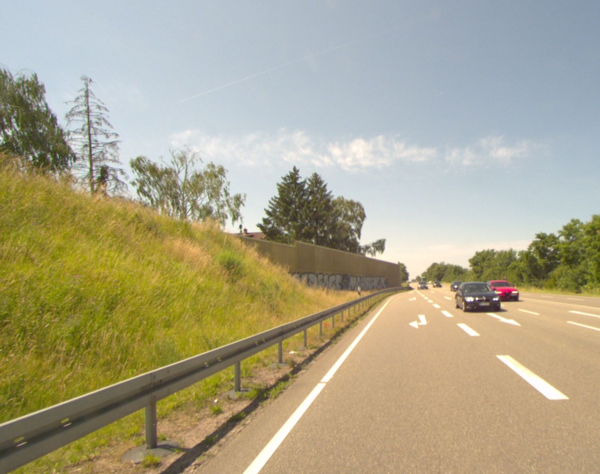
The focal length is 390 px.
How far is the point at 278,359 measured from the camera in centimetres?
785

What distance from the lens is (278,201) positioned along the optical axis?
60115mm

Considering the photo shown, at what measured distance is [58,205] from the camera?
14.4 meters

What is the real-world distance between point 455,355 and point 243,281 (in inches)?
492

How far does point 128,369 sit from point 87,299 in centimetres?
255

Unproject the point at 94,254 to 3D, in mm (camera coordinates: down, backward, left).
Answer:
(585, -13073, 5526)

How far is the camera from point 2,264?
8.79 meters

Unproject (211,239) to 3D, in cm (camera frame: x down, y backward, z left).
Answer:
(24, -2321, 436)

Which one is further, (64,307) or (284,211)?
(284,211)

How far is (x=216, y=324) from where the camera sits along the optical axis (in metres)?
12.2

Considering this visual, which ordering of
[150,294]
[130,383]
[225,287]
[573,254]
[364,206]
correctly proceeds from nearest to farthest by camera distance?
[130,383] → [150,294] → [225,287] → [573,254] → [364,206]

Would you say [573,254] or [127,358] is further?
[573,254]

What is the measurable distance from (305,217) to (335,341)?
4482cm

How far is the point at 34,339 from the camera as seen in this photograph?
7708 mm

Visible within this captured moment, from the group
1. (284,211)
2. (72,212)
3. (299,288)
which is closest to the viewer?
(72,212)

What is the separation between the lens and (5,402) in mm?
5962

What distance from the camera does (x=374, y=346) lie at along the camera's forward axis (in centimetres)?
981

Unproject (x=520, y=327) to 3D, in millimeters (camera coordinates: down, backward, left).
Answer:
(2975, -11618, -7338)

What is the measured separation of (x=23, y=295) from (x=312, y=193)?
52.0 m

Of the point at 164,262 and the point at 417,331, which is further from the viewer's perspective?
the point at 164,262

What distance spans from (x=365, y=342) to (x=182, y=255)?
32.9 ft

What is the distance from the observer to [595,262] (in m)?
34.6

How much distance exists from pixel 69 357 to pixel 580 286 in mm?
48783
